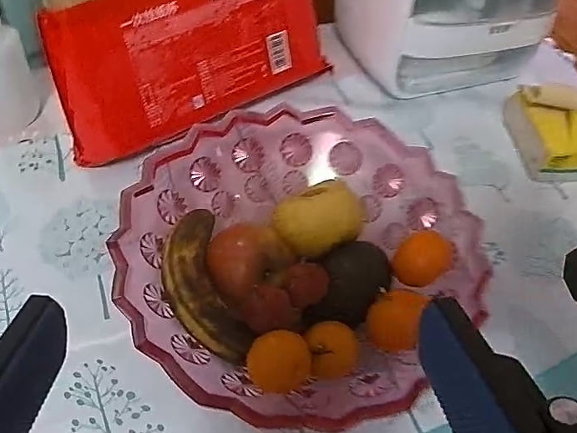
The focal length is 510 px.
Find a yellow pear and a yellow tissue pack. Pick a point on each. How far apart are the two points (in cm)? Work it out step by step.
Yellow pear: at (316, 219), depth ≈ 37.6 cm
Yellow tissue pack: at (567, 129), depth ≈ 46.2 cm
Difference in the image plane ≈ 30.2 cm
Depth difference = 46.2 − 37.6 = 8.6 cm
Total distance = √(difference in the image plane² + depth difference²) = √(30.2² + 8.6²) = 31.4 cm
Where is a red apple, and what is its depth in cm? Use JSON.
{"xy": [243, 257], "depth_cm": 35.3}
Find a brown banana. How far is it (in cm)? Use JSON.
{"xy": [187, 287], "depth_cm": 33.6}
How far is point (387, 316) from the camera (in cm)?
32.4
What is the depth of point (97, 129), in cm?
45.5
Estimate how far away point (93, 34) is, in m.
0.415
